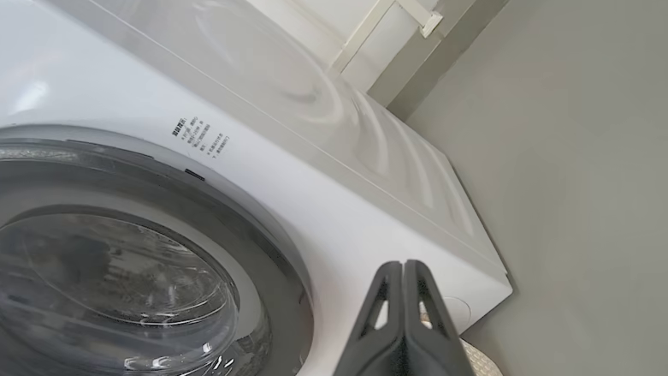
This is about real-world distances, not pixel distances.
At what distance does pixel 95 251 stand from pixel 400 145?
50.0 centimetres

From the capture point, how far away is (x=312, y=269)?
53.5 cm

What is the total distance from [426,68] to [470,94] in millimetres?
219

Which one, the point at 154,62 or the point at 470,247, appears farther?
the point at 470,247

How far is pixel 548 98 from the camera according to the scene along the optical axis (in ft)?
2.577

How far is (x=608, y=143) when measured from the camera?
60.5 centimetres

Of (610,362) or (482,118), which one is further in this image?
(482,118)

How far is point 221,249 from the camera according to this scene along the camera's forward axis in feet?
1.582

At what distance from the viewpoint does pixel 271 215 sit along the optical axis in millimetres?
495

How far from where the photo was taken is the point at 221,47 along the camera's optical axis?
0.557m

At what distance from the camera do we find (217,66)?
1.652 ft

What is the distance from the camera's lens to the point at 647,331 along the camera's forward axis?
0.415 meters

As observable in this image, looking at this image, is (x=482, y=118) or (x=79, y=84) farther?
(x=482, y=118)

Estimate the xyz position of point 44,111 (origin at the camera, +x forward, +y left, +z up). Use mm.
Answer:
(430, 267, 68)

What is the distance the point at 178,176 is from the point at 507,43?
0.902m

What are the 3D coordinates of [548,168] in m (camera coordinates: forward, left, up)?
(0.687, -0.365, 0.036)

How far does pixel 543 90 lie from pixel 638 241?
1.376 feet

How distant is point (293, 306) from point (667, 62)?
0.647m

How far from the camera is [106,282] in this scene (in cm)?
59.2

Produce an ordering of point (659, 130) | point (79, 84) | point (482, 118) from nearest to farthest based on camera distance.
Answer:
point (79, 84)
point (659, 130)
point (482, 118)

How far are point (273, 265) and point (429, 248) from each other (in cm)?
19.5

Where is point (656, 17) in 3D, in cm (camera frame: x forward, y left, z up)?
(65.3, -52.7, 28.3)

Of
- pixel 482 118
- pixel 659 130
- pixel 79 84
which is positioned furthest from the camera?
pixel 482 118
